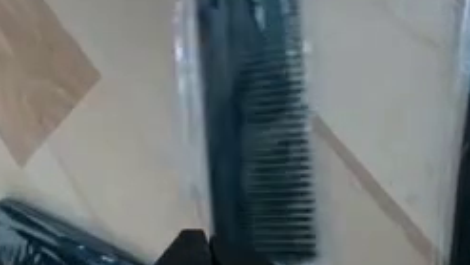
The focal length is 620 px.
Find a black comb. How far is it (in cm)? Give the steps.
Location: (261, 90)
Edges: (200, 49), (302, 41)
Span in the image = √((302 - 200)² + (49 - 41)²) = 102 px
Physical span ≈ 3.0 cm
Distance = focal length × physical span / span in the image = 620 × 3.0 / 102 = 18.2 cm
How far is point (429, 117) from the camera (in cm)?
15.3
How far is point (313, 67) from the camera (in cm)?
16.8
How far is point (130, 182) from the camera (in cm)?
19.7
